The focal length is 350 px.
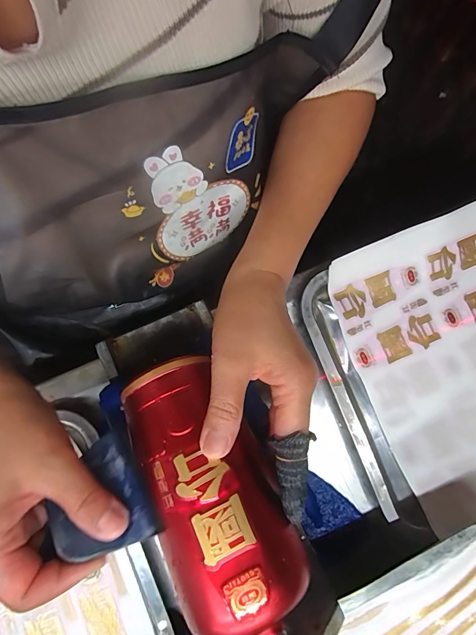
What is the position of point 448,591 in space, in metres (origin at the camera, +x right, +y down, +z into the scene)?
(0.162, 0.211, 0.273)

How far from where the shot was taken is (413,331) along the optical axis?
35.0 centimetres

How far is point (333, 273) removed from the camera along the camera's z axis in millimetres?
332

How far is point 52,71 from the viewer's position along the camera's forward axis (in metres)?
0.171

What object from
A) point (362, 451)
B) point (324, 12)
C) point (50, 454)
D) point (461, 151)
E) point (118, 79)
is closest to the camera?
point (118, 79)

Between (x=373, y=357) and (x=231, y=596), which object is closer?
(x=231, y=596)

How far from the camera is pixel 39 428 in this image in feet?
0.696

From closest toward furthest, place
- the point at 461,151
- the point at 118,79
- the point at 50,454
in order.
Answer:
the point at 118,79 → the point at 50,454 → the point at 461,151

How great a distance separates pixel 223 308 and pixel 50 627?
315mm

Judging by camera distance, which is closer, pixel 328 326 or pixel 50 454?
pixel 50 454

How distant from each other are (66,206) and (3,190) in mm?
33

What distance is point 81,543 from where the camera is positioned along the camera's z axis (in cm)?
20.6

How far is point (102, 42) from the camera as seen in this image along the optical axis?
170 mm

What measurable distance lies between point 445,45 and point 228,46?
0.936m

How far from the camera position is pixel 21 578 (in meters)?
0.192

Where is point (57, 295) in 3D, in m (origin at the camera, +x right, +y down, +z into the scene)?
(-0.137, -0.016, 0.270)

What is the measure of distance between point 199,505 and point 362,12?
0.333 meters

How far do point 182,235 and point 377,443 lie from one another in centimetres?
26.1

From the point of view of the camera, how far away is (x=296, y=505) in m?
0.215

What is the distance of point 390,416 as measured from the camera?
0.337 metres

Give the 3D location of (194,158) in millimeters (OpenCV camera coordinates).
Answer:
(-29, -106, 237)

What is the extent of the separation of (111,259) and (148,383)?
95 mm

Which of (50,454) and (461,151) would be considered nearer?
(50,454)
